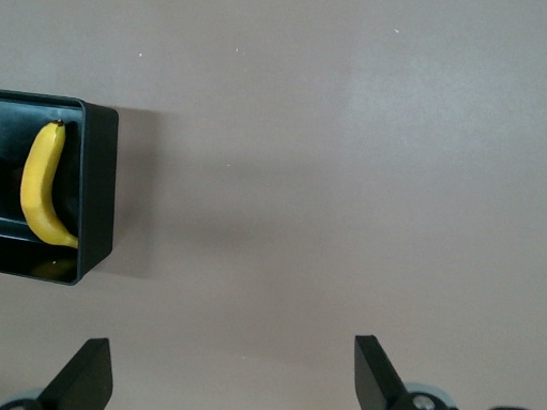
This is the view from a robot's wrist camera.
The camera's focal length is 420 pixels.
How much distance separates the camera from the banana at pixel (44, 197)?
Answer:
58 centimeters
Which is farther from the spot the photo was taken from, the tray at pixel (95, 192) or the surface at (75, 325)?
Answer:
the surface at (75, 325)
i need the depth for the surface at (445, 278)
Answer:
57 centimeters
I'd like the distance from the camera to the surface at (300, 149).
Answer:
56 centimeters
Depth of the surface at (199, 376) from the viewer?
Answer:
65 centimeters
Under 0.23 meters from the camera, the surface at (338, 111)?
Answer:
no
